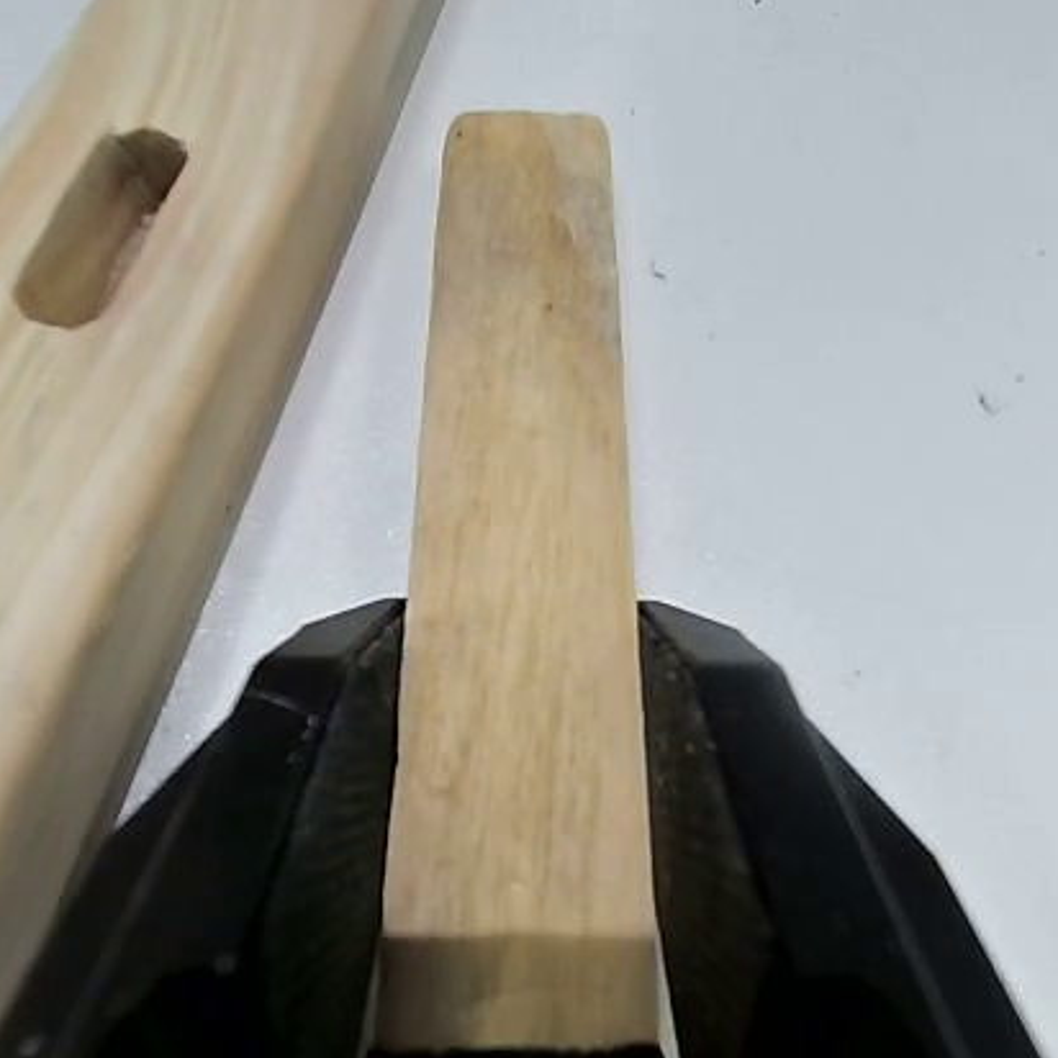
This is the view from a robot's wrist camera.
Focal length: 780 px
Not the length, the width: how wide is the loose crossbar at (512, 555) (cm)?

2.6 cm

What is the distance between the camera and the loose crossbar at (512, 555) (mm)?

93 mm

